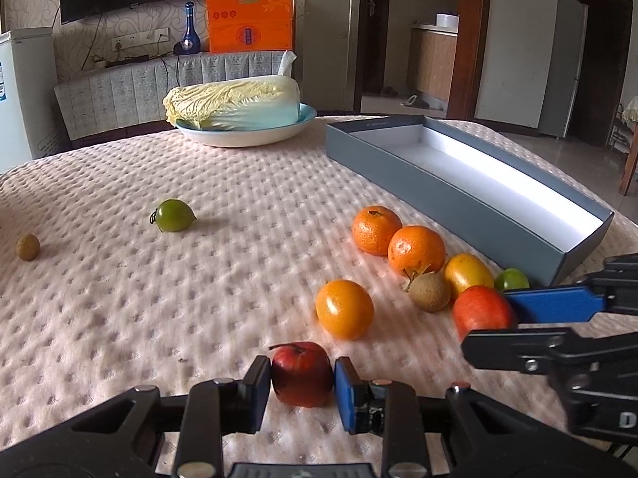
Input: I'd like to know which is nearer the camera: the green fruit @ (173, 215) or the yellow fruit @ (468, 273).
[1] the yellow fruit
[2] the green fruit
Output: 1
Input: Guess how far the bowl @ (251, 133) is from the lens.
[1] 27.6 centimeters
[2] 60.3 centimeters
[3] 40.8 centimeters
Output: 3
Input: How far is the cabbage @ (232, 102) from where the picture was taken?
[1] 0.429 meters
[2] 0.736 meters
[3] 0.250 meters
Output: 1
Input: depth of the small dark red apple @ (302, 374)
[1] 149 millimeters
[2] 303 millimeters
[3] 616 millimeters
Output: 1
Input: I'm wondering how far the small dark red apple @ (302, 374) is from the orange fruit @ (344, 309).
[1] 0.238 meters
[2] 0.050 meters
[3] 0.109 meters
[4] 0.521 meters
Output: 2
